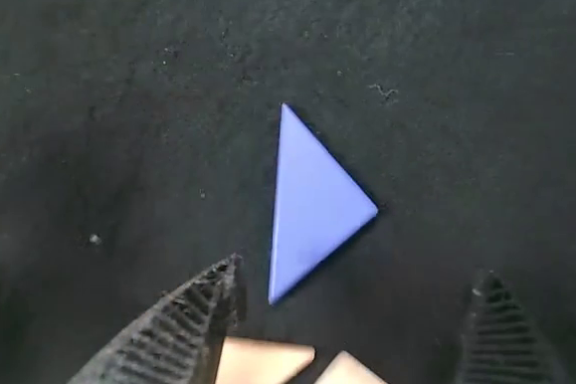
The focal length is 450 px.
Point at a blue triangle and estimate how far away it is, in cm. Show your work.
Location: (310, 206)
Endpoints: (274, 204), (377, 211)
Apparent size = sqrt((377 - 274)**2 + (211 - 204)**2) = 103 px
Real size ~ 3.7 cm
Distance from the camera = focal length * real size / apparent size = 450 * 3.7 / 103 = 16.2 cm
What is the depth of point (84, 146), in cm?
17.0
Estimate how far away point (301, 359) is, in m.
0.162
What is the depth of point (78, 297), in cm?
16.8
